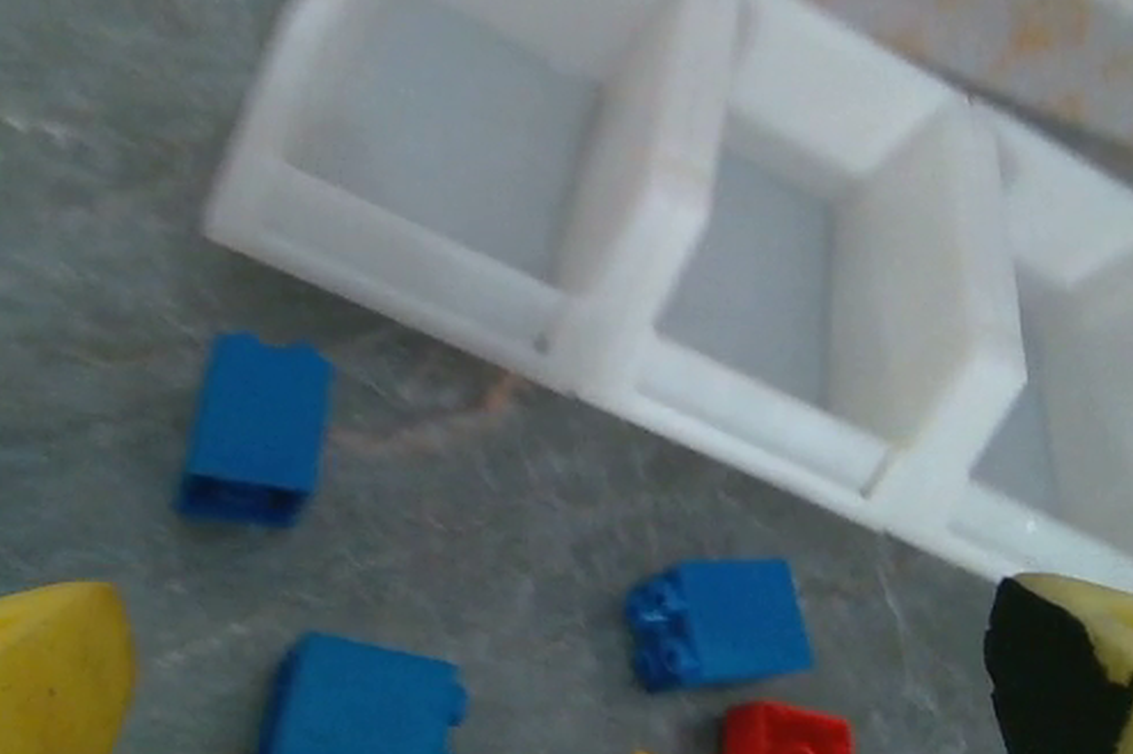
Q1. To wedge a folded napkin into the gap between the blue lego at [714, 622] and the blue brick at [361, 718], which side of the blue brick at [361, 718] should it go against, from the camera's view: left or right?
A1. Right

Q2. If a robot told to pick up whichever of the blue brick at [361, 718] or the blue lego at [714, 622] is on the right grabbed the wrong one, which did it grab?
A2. The blue brick

